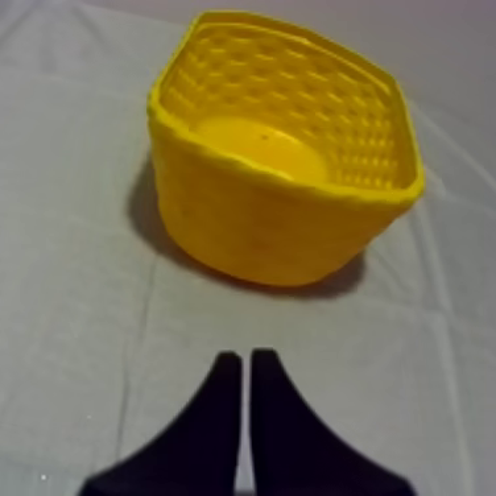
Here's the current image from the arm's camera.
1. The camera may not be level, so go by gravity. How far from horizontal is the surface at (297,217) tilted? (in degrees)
83°.
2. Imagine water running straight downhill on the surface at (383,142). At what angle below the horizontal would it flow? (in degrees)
80°.
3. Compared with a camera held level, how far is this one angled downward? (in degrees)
45°.
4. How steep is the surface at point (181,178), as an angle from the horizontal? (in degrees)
77°.
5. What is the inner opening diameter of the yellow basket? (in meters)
0.211 m.
